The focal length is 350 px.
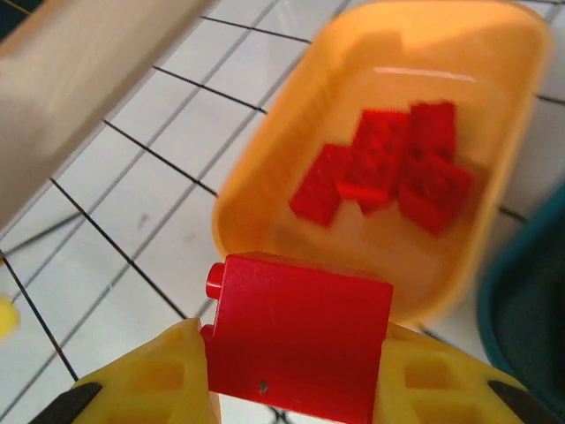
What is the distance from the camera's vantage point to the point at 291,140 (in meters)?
0.287

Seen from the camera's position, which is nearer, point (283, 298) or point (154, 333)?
point (283, 298)

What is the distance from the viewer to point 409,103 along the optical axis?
29.7 centimetres

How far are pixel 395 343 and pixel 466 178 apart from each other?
0.169 metres

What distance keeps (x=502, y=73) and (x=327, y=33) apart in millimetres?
137

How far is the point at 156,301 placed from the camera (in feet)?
0.998

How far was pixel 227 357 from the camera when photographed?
0.239 feet

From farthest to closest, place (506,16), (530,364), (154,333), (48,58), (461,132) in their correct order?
1. (48,58)
2. (154,333)
3. (461,132)
4. (506,16)
5. (530,364)

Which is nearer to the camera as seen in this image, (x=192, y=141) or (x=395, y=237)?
(x=395, y=237)

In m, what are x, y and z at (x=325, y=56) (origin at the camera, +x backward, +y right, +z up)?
(-0.291, 0.036, 0.133)

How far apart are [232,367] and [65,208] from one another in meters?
0.414

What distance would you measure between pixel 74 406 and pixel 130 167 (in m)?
0.380

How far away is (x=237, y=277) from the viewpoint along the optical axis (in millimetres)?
77

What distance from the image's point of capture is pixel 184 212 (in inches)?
13.35

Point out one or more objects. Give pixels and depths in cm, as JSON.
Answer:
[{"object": "orange container", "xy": [257, 169], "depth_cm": 26.3}, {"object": "red lego", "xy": [297, 345], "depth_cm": 7.2}]

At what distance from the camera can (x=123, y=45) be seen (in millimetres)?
491

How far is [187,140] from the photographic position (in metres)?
0.383

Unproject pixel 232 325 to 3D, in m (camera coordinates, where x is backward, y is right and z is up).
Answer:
(-0.074, -0.011, -0.023)
